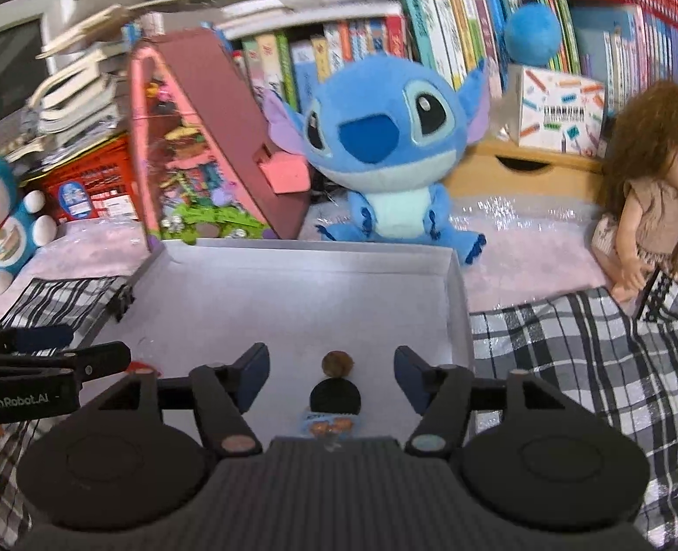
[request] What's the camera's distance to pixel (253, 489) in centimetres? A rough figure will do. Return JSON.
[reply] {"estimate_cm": 4}
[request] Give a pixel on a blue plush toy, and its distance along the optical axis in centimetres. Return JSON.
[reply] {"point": [382, 151], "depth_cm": 23}
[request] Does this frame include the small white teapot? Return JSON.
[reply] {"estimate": false}
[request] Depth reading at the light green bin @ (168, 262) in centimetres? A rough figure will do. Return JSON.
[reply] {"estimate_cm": null}
